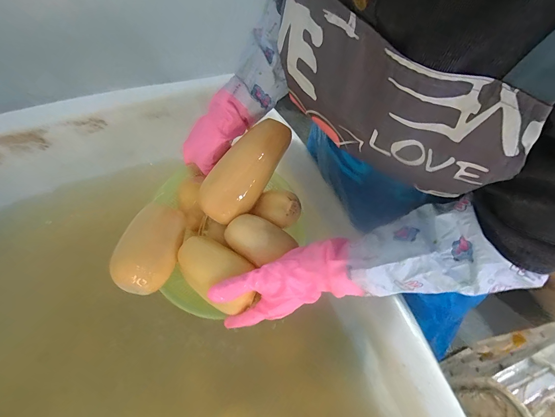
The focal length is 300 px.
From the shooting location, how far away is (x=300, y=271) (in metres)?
0.36

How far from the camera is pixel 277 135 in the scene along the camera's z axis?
1.459 ft

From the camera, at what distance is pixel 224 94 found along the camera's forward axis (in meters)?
0.44

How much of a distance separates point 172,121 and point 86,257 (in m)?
0.52

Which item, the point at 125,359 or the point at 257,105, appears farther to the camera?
the point at 125,359

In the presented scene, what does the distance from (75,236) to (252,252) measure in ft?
2.43

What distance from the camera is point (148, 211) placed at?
457 millimetres

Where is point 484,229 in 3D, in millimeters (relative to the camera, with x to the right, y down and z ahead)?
(184, 18, 267)

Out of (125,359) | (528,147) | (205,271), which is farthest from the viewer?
(125,359)

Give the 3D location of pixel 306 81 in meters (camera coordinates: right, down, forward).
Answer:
(0.027, -0.120, 0.276)

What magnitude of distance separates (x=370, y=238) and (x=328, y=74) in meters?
0.19

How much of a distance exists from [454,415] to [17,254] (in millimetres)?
1039

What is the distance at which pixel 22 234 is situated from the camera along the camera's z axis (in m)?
0.78

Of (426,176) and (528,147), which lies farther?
(426,176)

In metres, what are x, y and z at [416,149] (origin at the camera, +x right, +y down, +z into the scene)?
(0.103, -0.044, 0.220)

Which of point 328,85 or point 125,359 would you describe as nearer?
point 328,85

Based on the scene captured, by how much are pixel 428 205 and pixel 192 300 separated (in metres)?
0.36

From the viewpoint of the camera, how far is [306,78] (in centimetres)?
27.5

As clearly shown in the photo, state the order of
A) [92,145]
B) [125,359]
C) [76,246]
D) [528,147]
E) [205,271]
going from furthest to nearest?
1. [76,246]
2. [92,145]
3. [125,359]
4. [205,271]
5. [528,147]

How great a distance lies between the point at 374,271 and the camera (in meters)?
0.32

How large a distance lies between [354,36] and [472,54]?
80 millimetres

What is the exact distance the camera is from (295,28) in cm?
26.0

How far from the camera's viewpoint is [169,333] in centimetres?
69.2
